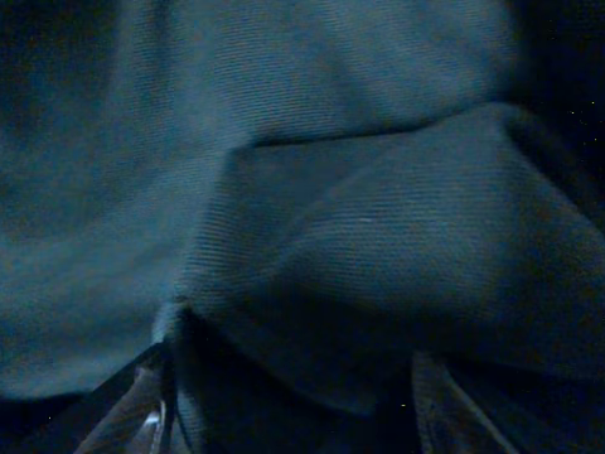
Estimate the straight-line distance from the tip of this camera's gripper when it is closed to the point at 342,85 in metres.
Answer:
0.075

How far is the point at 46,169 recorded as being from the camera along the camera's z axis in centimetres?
12.4

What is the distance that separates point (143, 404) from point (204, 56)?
8.8 centimetres

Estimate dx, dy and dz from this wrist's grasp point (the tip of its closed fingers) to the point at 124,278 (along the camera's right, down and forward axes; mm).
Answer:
(-49, -20, 22)

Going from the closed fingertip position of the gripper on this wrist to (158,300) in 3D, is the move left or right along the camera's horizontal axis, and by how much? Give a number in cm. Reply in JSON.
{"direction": "left", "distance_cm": 3.7}

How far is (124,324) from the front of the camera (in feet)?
0.380

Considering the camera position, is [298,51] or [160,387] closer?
[160,387]

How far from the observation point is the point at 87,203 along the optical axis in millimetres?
121

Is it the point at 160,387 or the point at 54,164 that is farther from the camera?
the point at 54,164

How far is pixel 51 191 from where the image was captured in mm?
124

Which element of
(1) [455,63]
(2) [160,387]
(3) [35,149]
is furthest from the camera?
(3) [35,149]

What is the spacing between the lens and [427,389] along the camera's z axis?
85 millimetres

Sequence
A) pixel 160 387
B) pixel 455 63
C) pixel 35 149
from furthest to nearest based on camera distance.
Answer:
pixel 35 149
pixel 455 63
pixel 160 387

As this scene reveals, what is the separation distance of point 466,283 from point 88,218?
0.106 m

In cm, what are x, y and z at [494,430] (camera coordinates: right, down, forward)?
(2.8, 3.0, 6.0)

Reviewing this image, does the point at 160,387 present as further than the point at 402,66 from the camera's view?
No

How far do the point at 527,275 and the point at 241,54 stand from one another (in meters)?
0.087

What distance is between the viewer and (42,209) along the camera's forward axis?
4.89 inches

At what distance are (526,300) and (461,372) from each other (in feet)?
0.070

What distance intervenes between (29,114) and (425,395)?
136mm

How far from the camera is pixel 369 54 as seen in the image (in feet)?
0.354

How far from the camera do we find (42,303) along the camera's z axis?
0.122 metres

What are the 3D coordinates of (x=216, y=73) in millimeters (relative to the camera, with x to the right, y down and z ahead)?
(-24, -42, 110)

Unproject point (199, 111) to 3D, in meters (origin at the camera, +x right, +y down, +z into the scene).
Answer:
(-0.029, -0.032, 0.113)

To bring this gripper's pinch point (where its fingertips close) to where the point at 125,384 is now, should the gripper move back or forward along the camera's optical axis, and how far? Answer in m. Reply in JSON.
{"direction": "back", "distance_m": 0.023}

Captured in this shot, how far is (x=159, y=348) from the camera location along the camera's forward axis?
3.43 inches

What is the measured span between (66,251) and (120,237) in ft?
0.064
